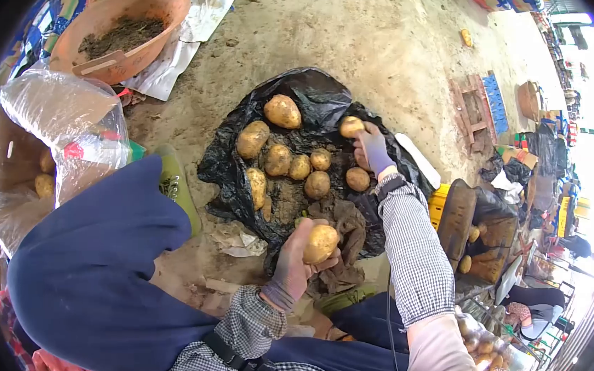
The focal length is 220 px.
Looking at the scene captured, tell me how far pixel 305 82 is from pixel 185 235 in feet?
1.565

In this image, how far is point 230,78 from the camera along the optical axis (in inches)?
20.47

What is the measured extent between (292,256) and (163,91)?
1.699ft

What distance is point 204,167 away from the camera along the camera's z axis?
50.9 cm

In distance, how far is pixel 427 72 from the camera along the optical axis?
2.213 feet

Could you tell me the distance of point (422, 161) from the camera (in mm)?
616

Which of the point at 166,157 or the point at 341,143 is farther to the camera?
the point at 341,143

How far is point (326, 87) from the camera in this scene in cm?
54.3

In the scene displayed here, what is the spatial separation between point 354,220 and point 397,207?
0.230m

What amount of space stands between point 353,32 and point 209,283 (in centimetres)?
91.0

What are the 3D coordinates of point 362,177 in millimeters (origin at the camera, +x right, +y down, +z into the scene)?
(179, -23, 582)

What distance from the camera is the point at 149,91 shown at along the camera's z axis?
0.449 meters

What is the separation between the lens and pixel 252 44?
0.521m

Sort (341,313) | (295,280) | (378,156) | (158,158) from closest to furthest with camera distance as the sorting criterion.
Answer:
(295,280) < (158,158) < (378,156) < (341,313)

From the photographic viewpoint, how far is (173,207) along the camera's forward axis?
398mm

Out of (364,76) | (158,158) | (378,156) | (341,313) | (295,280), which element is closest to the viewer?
(295,280)

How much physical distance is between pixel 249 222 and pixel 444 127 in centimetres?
82.1

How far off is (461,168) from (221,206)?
992 mm

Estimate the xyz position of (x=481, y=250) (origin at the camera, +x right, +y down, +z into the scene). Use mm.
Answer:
(1014, 348, 837)

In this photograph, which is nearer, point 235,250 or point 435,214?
point 235,250

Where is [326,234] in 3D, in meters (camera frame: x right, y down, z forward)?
(0.044, 0.074, 0.325)

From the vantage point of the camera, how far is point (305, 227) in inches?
12.61

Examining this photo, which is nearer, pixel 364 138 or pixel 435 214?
pixel 364 138
